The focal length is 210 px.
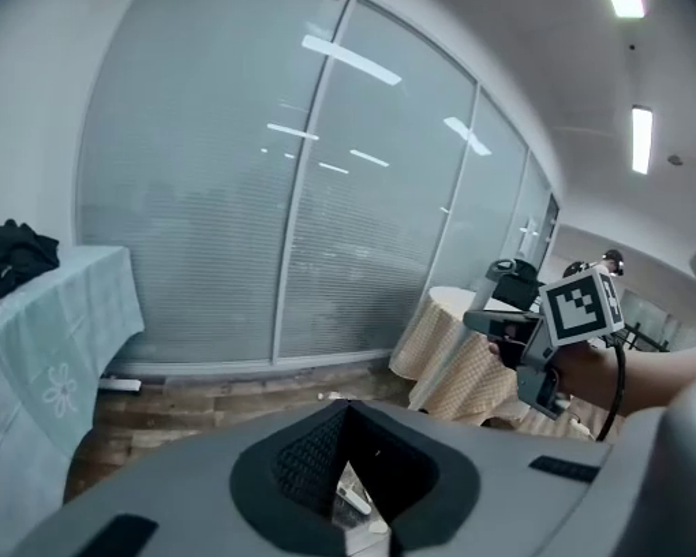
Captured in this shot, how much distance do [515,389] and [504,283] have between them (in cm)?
142.1

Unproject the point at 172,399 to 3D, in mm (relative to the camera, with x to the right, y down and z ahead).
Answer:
(-927, 613, 770)

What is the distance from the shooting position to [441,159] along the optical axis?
124.3 centimetres

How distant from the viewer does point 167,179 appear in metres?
0.682

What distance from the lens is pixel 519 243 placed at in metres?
2.149

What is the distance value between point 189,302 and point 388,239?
46.60 inches

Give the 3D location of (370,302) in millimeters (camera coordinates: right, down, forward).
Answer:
(155, 163, 1401)

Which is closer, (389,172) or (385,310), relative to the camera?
(389,172)

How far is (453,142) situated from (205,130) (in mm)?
1477

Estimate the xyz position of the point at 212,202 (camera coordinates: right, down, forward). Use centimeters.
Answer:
(-60.4, -35.2, 81.1)

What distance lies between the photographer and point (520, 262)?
5.104ft

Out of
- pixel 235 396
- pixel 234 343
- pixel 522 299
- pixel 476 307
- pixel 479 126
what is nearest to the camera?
pixel 476 307

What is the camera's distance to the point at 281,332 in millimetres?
1179

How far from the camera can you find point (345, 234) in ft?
3.770

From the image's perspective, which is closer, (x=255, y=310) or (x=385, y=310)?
(x=255, y=310)

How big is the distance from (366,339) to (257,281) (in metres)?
0.904

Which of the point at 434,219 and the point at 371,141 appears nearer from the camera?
the point at 371,141

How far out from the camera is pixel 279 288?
1079mm

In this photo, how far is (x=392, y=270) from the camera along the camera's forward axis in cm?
138.4

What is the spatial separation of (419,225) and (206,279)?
131.1cm

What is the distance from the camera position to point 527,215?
2036 millimetres

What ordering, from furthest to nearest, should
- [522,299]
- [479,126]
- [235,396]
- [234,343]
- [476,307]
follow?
[522,299]
[479,126]
[234,343]
[235,396]
[476,307]

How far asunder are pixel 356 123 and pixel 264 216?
0.675m
